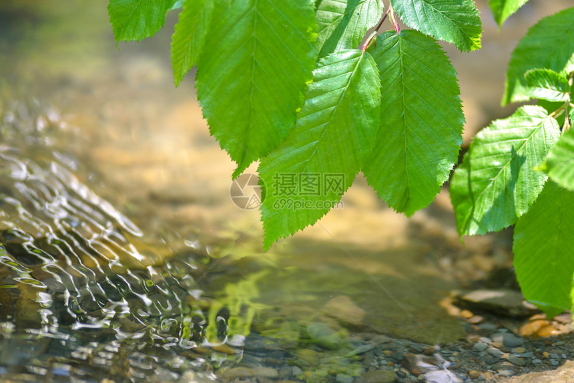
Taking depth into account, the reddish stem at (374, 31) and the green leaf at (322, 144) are 5.1 centimeters apart.
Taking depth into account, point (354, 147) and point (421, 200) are 3.8 centimeters apart.
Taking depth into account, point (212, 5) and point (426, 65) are 9.0 centimeters apart.
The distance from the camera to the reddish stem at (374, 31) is 27.2 centimeters.
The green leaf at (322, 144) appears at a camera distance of 26.4 centimeters.
